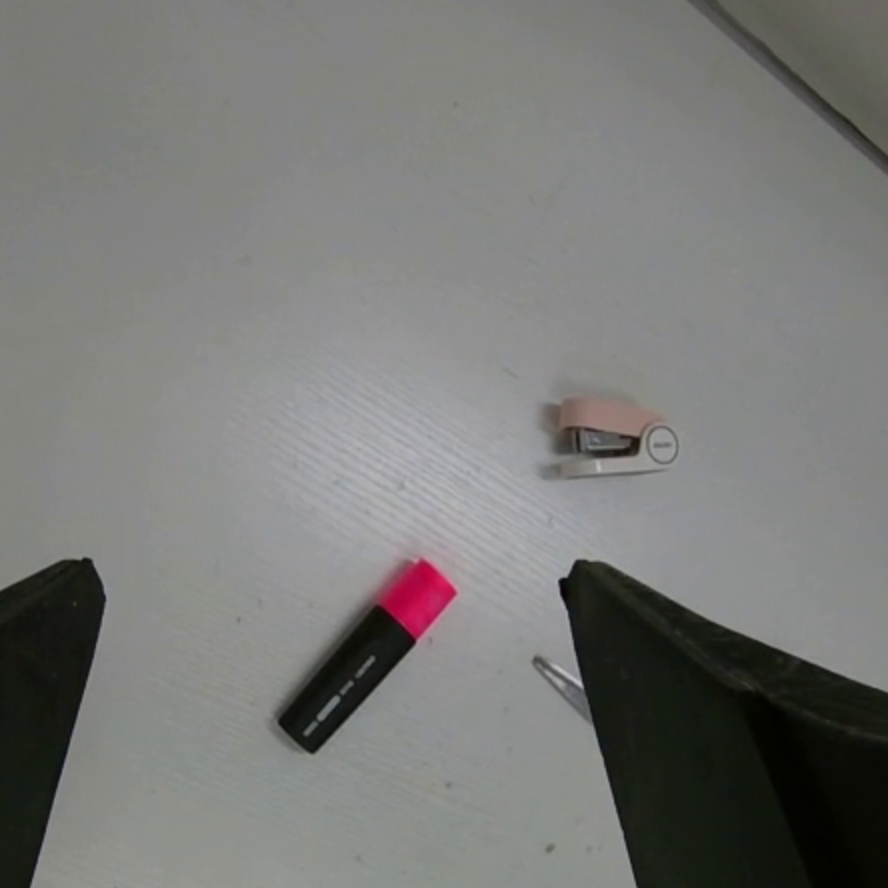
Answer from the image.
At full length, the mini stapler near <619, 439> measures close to 5.8 cm.
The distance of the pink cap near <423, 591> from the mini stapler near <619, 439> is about 13.6 cm.
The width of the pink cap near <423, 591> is 2.7 cm.
